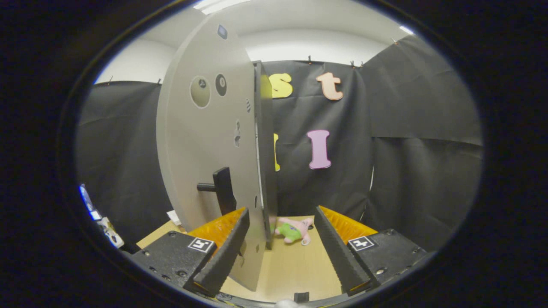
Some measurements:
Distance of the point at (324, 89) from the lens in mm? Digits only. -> 878
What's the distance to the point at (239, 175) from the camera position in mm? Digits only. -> 301
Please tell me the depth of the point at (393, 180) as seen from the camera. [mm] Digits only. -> 629
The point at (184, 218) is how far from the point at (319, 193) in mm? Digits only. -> 1007
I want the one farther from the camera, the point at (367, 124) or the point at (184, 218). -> point at (367, 124)
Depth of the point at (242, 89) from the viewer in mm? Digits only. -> 311
